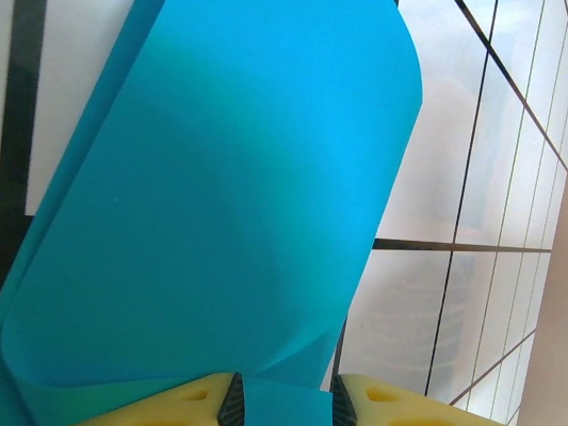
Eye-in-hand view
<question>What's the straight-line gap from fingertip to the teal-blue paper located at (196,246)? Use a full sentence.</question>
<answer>The distance separating the teal-blue paper located at (196,246) from the fingertips is 3.9 cm.</answer>
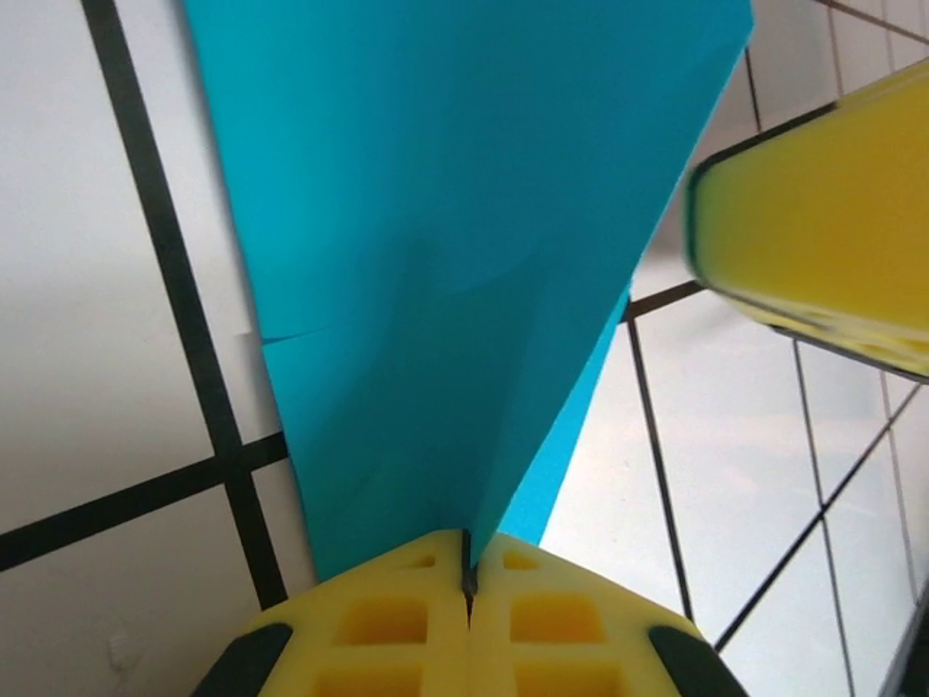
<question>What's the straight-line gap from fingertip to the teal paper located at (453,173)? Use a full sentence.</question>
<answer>The distance separating the teal paper located at (453,173) from the fingertips is 6.1 cm.</answer>
